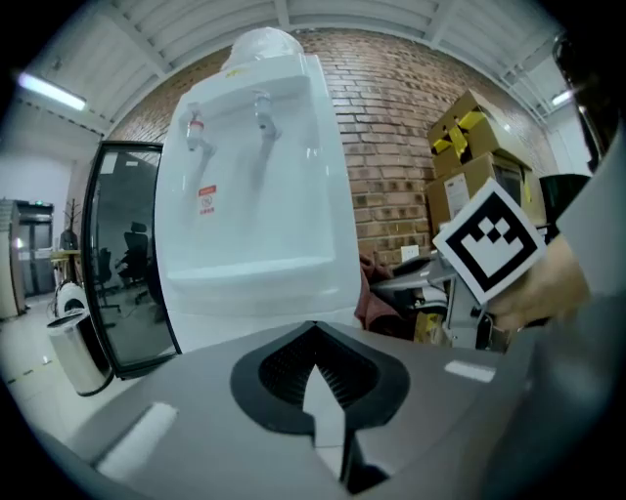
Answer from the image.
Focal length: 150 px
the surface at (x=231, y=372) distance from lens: 1.8 inches
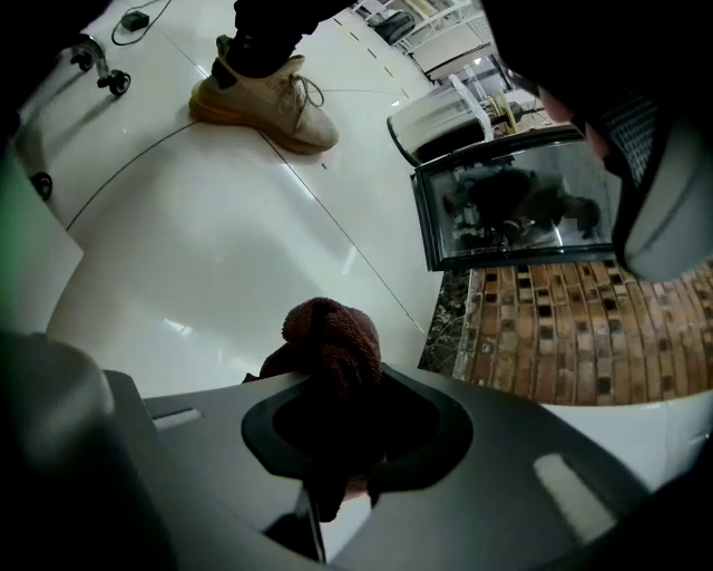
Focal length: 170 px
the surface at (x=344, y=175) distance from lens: 13.2 inches
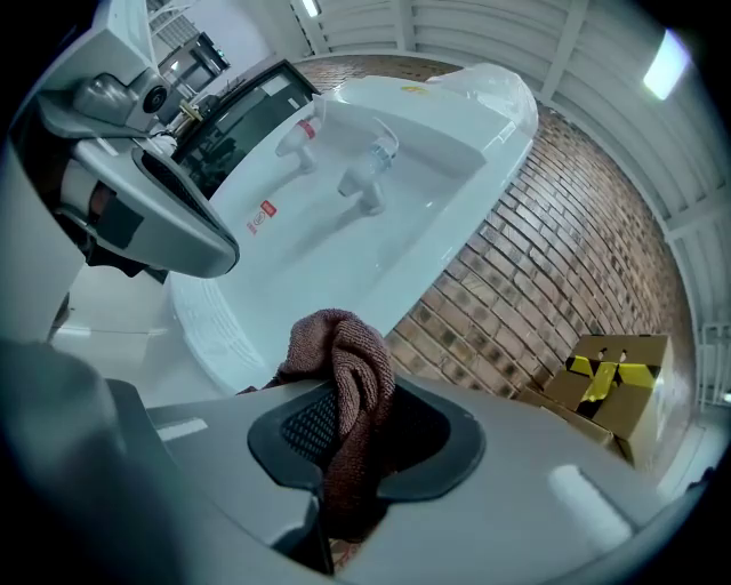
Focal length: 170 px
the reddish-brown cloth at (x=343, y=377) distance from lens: 3.1 inches
